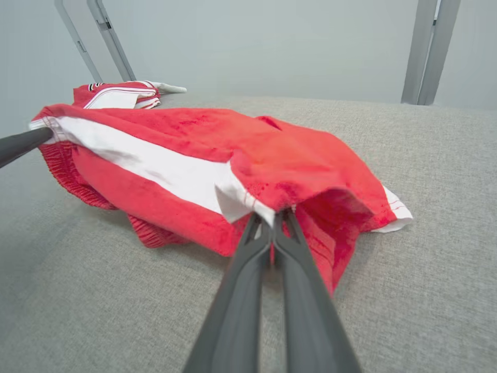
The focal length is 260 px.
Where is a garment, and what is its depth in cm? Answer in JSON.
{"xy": [221, 151], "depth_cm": 18.4}
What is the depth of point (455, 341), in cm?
13.6
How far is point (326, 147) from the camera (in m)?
0.216
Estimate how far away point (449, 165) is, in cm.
23.5
